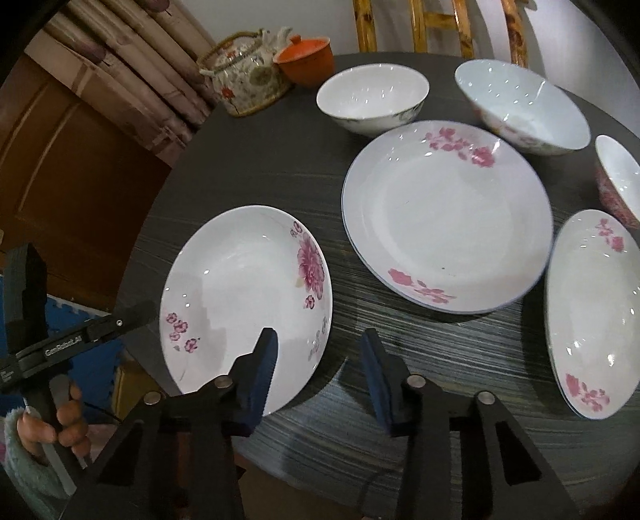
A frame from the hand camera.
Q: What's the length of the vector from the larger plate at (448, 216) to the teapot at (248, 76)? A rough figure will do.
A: The distance separating the larger plate at (448, 216) and the teapot at (248, 76) is roughly 33 cm.
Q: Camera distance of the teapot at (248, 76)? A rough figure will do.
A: The distance from the camera to the teapot at (248, 76) is 27 cm.
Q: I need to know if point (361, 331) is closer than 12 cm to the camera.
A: no
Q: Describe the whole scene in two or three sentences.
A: Several white dishes with pink floral patterns are set out on a dark, round table, along with a decorated teapot and a small lidded pot. Black gripper jaws reach in from the bottom of the view, and a hand holds another black gripper device at the left. Wooden chair backs and a patterned curtain are visible in the background.
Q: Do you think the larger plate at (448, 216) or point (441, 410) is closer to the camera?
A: In the depth comparison of the larger plate at (448, 216) and point (441, 410), the closer one is point (441, 410).
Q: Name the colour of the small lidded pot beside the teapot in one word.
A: Orange
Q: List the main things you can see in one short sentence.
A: There are floral plates, bowls, a teapot, a small lidded pot, a dark table, chairs, a curtain, a hand and black grippers.
